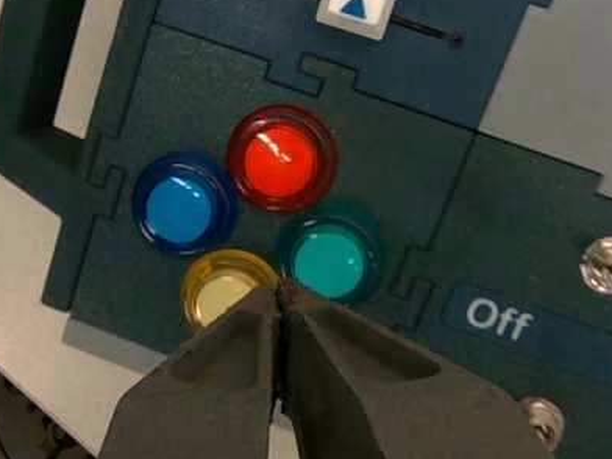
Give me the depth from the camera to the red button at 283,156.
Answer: It's roughly 193 millimeters from the lens.
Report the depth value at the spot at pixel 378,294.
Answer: Somewhere near 209 millimeters.
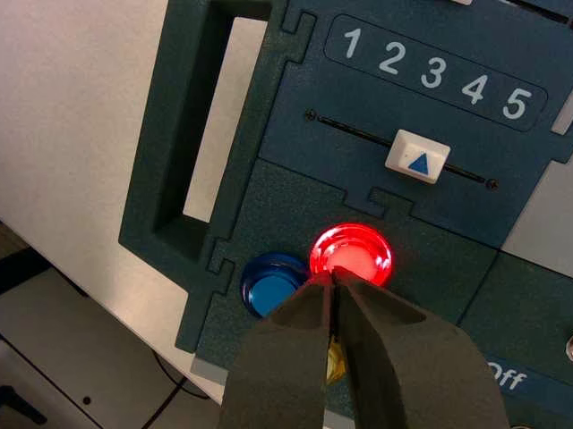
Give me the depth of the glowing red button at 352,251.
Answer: It's roughly 147 millimeters from the lens.
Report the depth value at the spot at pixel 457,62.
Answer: Somewhere near 125 millimeters.
